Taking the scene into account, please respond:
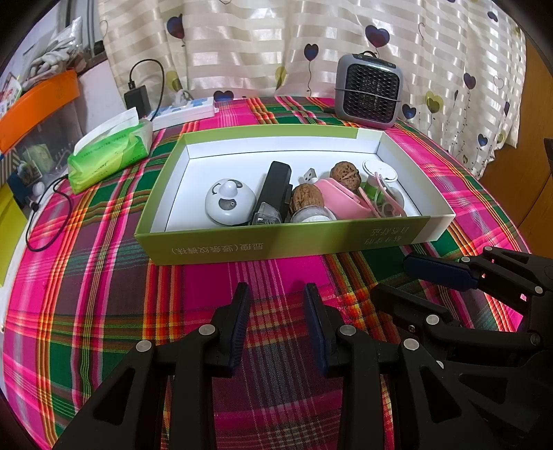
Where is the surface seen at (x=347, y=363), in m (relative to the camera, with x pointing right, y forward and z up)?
(0.026, 0.064, -0.047)

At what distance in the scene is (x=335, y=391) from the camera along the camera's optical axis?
0.294 ft

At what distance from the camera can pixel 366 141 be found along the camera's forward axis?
22.9 centimetres

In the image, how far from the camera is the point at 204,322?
0.115m

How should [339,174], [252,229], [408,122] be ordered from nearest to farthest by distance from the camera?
[252,229] → [339,174] → [408,122]

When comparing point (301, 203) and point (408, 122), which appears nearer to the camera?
point (301, 203)

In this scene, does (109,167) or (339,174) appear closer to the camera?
(339,174)

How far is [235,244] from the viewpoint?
126mm

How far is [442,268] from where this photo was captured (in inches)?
4.20

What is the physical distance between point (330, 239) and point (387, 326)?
69 millimetres

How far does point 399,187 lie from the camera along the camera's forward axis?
0.655ft

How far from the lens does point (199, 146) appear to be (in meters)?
0.215

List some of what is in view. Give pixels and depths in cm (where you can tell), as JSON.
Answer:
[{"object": "plaid tablecloth", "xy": [103, 277], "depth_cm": 12.8}, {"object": "pink pouch", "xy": [342, 198], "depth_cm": 14.9}, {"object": "small jar", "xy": [313, 216]}, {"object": "white round gadget", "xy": [230, 202], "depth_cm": 15.2}, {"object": "green tissue pack", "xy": [111, 152], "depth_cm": 20.4}, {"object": "green box", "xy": [287, 242], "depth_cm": 12.9}]

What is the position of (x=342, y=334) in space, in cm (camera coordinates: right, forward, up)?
(2.6, 7.5, -3.9)

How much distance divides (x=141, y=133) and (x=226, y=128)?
5.00 inches

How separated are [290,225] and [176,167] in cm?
14.0

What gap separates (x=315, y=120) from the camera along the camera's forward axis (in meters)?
0.315

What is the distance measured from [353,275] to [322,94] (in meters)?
0.487
